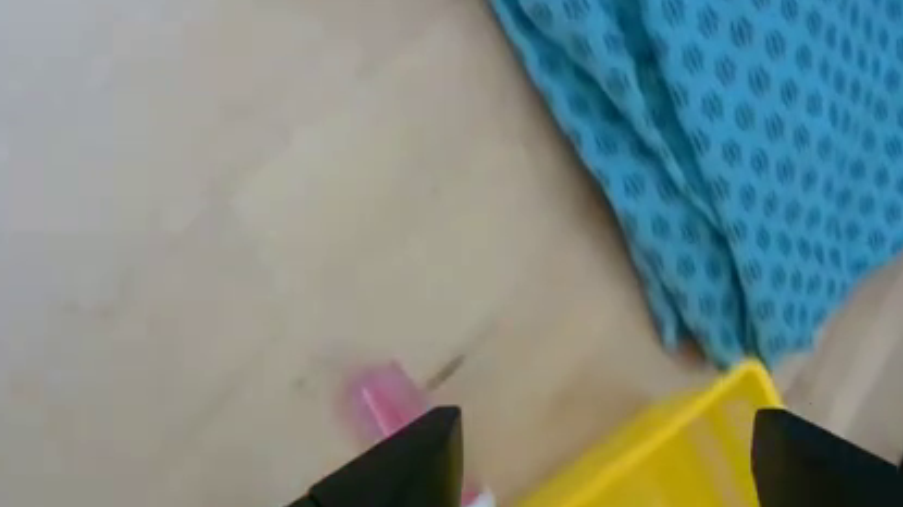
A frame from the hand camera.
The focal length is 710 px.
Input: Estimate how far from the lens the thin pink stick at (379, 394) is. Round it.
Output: It's roughly 26 centimetres from the lens.
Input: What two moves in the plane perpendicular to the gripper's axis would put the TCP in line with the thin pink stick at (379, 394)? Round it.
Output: The gripper should go 7 centimetres left and 6 centimetres down.
